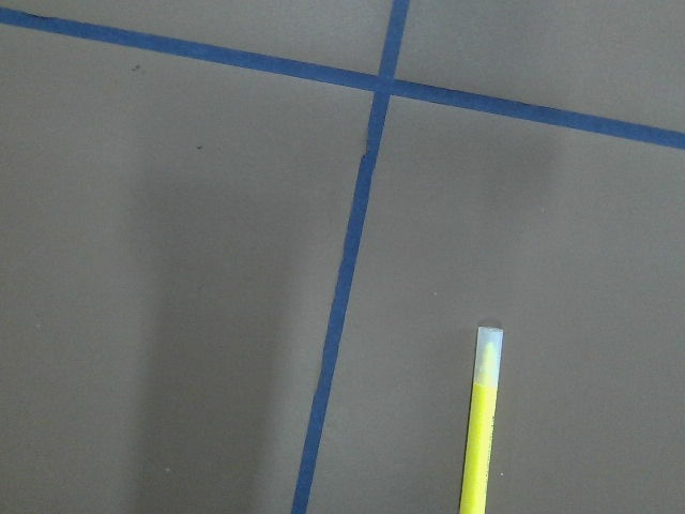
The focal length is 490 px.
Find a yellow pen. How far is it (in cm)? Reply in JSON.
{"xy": [488, 345], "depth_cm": 32.3}
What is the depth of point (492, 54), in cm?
31.1
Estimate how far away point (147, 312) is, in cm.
33.0
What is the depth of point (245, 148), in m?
0.320
